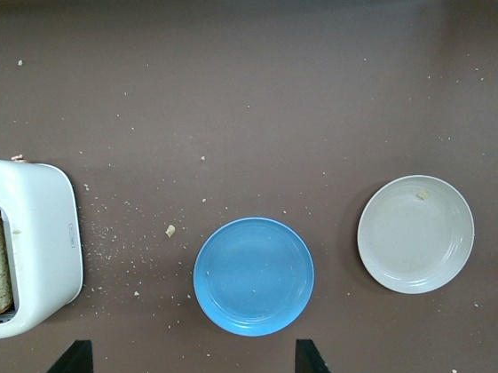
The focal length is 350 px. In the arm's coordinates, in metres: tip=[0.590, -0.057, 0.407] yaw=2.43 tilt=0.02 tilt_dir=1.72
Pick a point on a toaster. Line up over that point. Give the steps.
Toaster: pixel (36, 244)
Going straight down, the gripper lands at: (207, 229)
Error right in the picture ≈ -0.209 m
Error up in the picture ≈ 0.006 m (as if seen from straight overhead; perspective puts the point's pixel below the landing spot)
Picture right, in the arm's axes = (cos(yaw), sin(yaw)) = (cos(2.43), sin(2.43)) = (-0.757, 0.653)
Picture up, in the arm's axes = (-sin(yaw), cos(yaw)) = (-0.653, -0.757)
Move = error right × picture right + error up × picture up = -0.209 × (-0.757, 0.653) + 0.006 × (-0.653, -0.757) = (0.154, -0.141) m
New position = tip + move = (0.590, -0.057) + (0.154, -0.141) = (0.744, -0.198) m
Distance to move = √(0.154² + (-0.141)²) = 0.209 m
Lined up before the move (within 0.02 m)? 0.209 ≥ 0.02, so no
